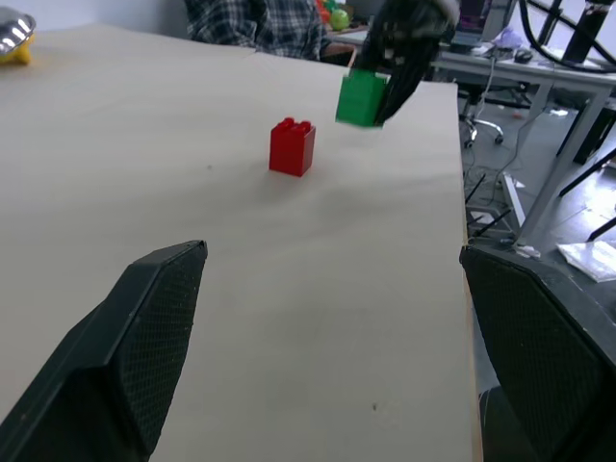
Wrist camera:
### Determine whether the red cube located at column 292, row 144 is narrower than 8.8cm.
Yes

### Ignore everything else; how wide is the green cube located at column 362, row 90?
3.5cm

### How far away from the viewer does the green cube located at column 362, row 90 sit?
31.2cm

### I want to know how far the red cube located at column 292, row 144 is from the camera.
32.7cm

